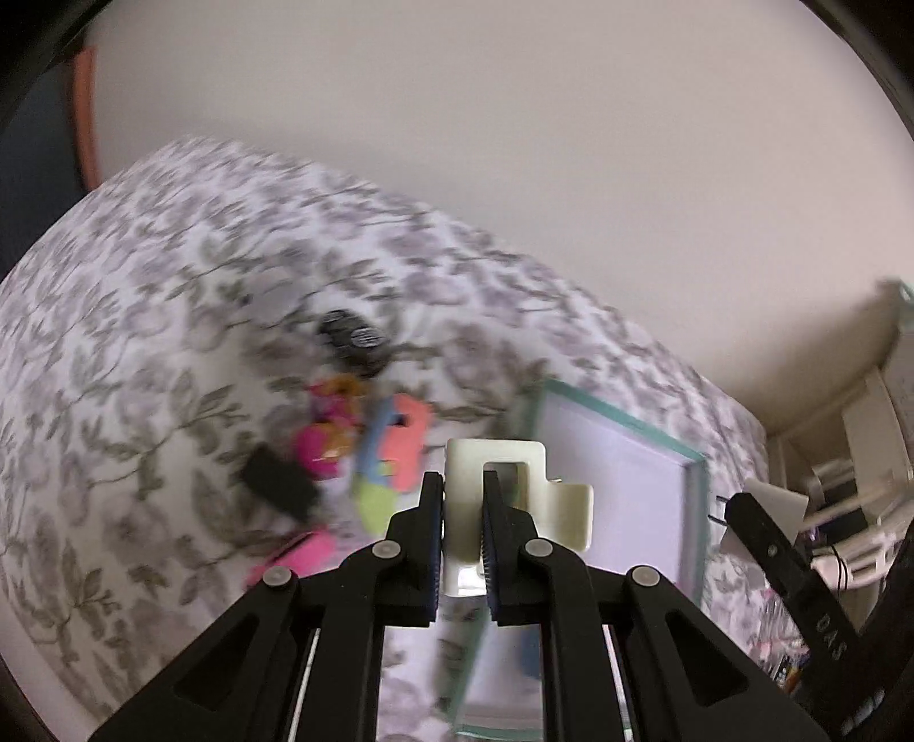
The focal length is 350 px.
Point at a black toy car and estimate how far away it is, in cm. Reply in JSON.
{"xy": [360, 346], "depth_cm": 26.4}
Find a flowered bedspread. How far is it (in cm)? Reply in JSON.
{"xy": [157, 323], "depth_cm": 23.6}
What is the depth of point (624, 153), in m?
0.302
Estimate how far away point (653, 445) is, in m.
0.330
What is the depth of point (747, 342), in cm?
40.1
